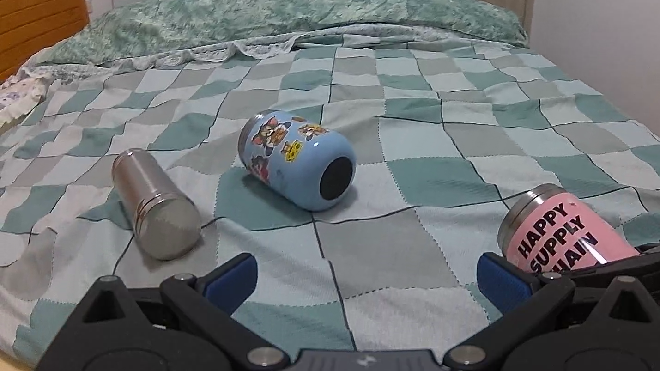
If x-coordinates increased from the right edge toward the left edge, would the steel flask have a lower x-coordinate than the blue cartoon-sticker cup at (x=298, y=165)? -> No.
If the arm drove the camera straight at either of the blue cartoon-sticker cup at (x=298, y=165) or the pink cup at (x=564, y=232) at the same speed, which would leave less time to stop before impact? -> The pink cup.
To place a cup beside the blue cartoon-sticker cup at (x=298, y=165) on the side away from the steel flask, should it go left or right of the blue cartoon-sticker cup at (x=298, y=165) in the image? -> Right.
If the two objects were slid sideways until they lined up along the camera's line of sight, which would block the other from view, the pink cup at (x=564, y=232) or the blue cartoon-sticker cup at (x=298, y=165)? -> The pink cup.
